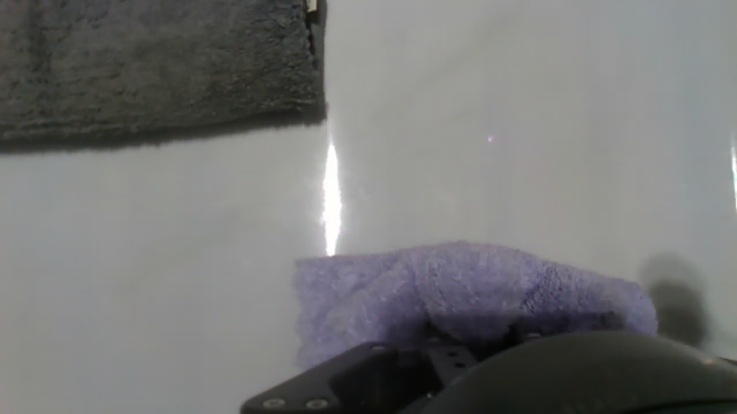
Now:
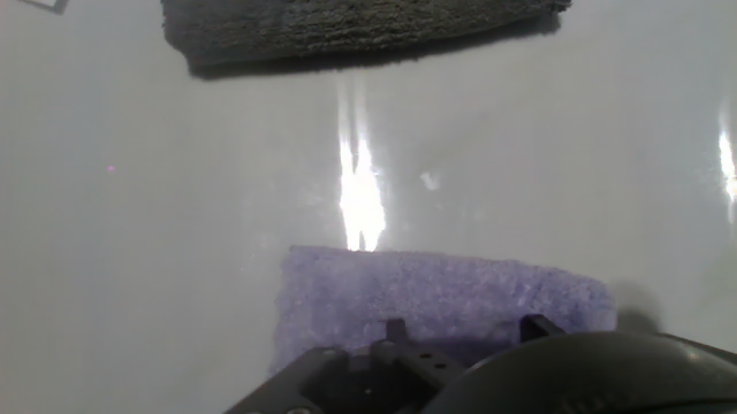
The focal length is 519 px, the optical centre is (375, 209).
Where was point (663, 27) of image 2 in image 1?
[444, 123]
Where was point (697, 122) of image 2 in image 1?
[470, 236]
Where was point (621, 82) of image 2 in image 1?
[389, 185]
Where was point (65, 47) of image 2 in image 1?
out of view
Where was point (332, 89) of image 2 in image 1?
[57, 175]
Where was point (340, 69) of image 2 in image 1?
[69, 152]
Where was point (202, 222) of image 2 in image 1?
out of view
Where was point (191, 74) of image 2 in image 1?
out of view
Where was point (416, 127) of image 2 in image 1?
[150, 224]
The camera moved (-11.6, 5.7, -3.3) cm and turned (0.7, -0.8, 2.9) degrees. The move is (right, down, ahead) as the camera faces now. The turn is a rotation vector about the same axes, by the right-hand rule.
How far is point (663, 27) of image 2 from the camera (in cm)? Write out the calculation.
In image 1: (444, 123)
Lens distortion: small
Corrected for the turn = (444, 123) rotated by (-0.7, 0.8, -2.9) degrees = (447, 126)
Parallax in x = 447 − 663 = -216 px
Pixels from centre = 447 − 375 = 72 px
Depth = (focal length × move right − pixels from centre × move ahead) ÷ parallax = (519 × (-11.6) − 72 × (-3.3)) ÷ (-216) = (-6020.4 − (-237.6)) ÷ (-216) = -5782.8 ÷ (-216) = 26.8 cm
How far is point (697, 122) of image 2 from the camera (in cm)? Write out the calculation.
In image 1: (470, 236)
Lens distortion: small
Corrected for the turn = (470, 236) rotated by (-0.7, 0.8, -2.9) degrees = (479, 237)
Parallax in x = 479 − 697 = -218 px
Pixels from centre = 479 − 375 = 104 px
Depth = (focal length × move right − pixels from centre × move ahead) ÷ parallax = (519 × (-11.6) − 104 × (-3.3)) ÷ (-218) = (-6020.4 − (-343.2)) ÷ (-218) = -5677.2 ÷ (-218) = 26.0 cm
